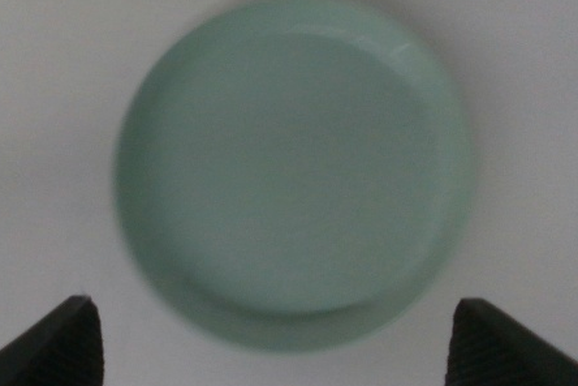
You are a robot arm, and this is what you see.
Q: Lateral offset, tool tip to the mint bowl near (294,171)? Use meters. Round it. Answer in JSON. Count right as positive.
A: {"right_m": 0.02}
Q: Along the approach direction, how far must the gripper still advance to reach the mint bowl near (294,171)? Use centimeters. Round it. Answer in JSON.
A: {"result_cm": 20}
